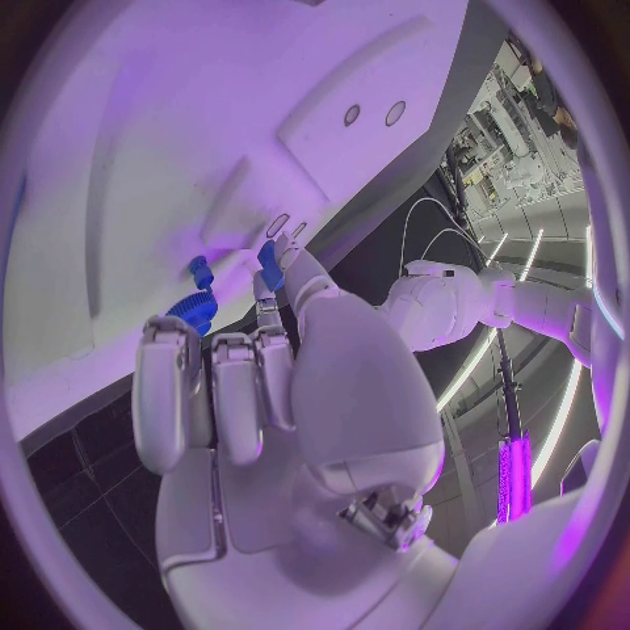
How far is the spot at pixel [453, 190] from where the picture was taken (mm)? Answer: approx. 469 mm
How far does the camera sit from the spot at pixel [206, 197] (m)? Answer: approx. 0.076 m
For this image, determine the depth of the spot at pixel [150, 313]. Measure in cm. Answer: approx. 10.5 cm
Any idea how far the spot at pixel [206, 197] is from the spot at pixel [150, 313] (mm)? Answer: approx. 89 mm
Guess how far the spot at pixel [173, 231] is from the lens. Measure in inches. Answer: approx. 3.0 in
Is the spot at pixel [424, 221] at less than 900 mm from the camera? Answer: yes
